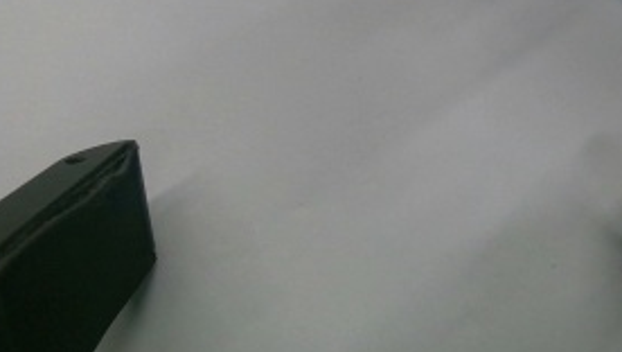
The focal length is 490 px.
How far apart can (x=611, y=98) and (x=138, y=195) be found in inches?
3.95

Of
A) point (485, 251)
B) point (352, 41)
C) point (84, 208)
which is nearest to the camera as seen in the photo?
point (84, 208)

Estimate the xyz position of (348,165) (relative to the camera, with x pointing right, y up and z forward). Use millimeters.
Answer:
(8, 2, 103)

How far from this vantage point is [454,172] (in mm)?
101

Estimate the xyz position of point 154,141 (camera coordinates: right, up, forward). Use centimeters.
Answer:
(-3.4, 0.8, 11.0)

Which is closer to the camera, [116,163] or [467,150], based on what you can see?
[116,163]

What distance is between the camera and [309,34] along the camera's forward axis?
0.383ft

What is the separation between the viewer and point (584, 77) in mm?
106

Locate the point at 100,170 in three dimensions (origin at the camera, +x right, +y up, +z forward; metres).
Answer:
(-0.031, 0.001, 0.076)

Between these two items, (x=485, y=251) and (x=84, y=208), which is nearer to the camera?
(x=84, y=208)

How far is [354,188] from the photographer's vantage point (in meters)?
0.102

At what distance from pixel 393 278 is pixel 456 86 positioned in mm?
46

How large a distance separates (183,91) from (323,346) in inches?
2.50

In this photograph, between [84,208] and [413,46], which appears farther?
[413,46]

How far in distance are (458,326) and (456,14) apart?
0.238ft

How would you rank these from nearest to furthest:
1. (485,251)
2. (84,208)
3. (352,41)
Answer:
1. (84,208)
2. (485,251)
3. (352,41)

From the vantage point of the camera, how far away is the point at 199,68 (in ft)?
0.379

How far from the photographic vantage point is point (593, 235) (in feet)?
0.306

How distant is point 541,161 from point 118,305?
8.5cm

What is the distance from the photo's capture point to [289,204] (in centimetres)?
10.2

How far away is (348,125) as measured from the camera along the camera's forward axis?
107 millimetres

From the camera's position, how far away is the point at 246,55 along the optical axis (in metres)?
0.116
